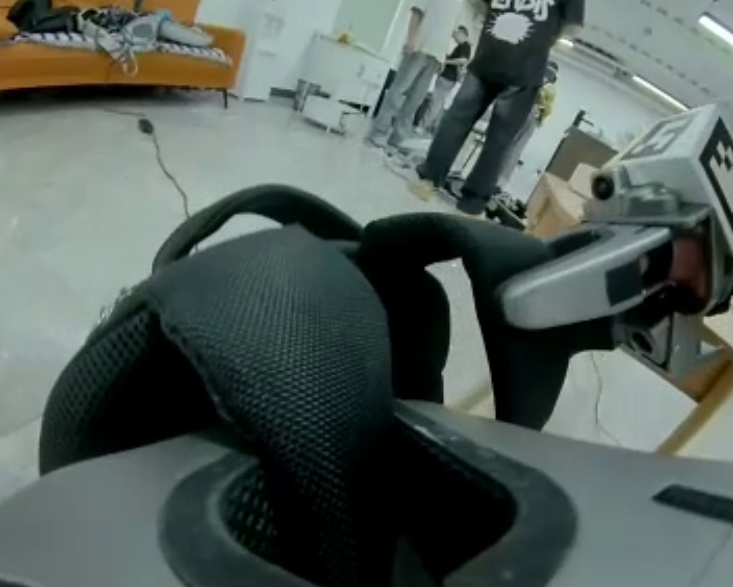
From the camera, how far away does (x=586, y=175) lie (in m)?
0.95

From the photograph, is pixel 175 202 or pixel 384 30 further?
pixel 384 30

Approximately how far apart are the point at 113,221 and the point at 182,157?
0.60 meters

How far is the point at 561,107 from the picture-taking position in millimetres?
5366

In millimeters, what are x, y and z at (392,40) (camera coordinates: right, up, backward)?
(434, 3896, -3884)

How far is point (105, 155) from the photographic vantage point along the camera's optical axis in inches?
38.52

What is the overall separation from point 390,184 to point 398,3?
404.3 centimetres

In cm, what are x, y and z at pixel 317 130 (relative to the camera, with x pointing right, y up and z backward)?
(-41.4, 137.4, -238.4)

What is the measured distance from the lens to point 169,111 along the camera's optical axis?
1602 millimetres

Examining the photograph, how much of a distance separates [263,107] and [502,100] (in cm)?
211.4

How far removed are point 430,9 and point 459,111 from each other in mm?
1427

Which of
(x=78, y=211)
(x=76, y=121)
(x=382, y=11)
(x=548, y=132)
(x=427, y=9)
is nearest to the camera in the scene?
(x=78, y=211)

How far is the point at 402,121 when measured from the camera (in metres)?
2.64

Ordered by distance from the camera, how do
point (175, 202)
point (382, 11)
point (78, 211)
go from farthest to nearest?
point (382, 11) → point (175, 202) → point (78, 211)

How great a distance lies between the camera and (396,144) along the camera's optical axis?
9.161 feet

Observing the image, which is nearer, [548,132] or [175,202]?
[175,202]

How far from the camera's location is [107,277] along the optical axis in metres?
0.61

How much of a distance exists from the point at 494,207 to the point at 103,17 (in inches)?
108.46

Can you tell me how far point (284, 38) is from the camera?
2645 millimetres

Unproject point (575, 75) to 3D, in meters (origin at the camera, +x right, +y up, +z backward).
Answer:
(4.530, 4.436, -4.918)

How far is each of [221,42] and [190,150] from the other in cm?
129.1

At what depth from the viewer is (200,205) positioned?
37.96 inches

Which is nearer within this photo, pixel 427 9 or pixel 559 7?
pixel 559 7
